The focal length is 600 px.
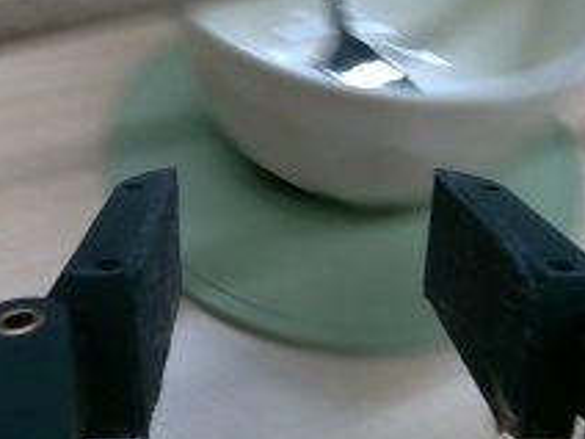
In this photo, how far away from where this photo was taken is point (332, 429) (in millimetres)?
150

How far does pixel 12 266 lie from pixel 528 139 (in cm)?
14.6

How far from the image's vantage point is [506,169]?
0.202 meters

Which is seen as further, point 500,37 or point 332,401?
point 500,37

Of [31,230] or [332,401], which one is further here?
[31,230]

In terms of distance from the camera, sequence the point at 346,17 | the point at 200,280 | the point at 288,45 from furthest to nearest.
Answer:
the point at 288,45, the point at 346,17, the point at 200,280

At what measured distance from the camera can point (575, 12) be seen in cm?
16.8

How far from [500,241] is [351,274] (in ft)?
0.311

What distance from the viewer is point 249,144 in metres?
0.161

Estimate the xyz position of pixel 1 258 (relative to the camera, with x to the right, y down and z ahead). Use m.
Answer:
(-0.085, 0.011, 0.170)

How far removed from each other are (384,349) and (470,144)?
58 mm

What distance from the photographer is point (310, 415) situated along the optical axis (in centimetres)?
15.2

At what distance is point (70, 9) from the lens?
11.6 cm

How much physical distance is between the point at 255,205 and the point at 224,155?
0.075ft

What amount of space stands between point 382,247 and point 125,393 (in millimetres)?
116

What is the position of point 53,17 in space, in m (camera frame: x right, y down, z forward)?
(-0.048, -0.040, 0.115)

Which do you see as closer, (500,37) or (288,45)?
(500,37)

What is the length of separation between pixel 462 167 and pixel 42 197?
0.413ft

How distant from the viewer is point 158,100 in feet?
0.689

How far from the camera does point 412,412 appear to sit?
0.154m

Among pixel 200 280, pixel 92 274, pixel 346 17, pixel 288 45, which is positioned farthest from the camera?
pixel 288 45

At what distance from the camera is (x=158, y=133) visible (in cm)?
20.0

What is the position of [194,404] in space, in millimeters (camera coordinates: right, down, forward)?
(-25, 46, 150)
